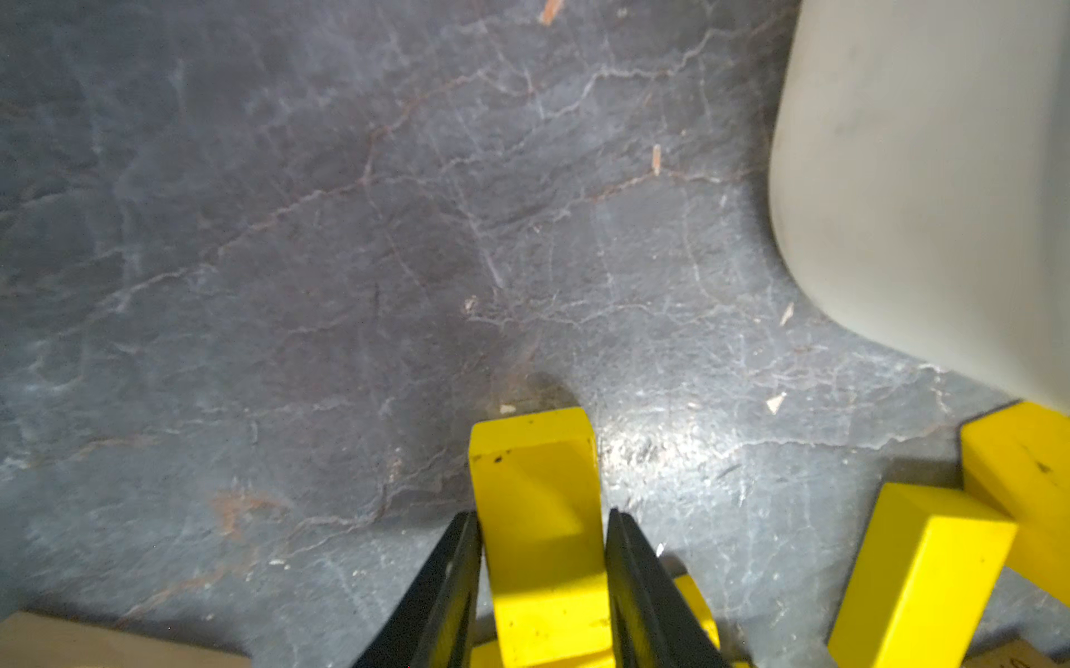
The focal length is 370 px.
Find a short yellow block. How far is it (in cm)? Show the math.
Location: (533, 455)
Edge pixels: (485, 547), (602, 528)
Size in pixels = sqrt((602 - 485)^2 + (547 - 528)^2) = 119 px
True size: about 2.8 cm
Distance = focal length * true size / size in pixels = 370 * 2.8 / 119 = 8.7 cm
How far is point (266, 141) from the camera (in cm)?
8.2
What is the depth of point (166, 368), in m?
0.089
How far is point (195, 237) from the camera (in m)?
0.084
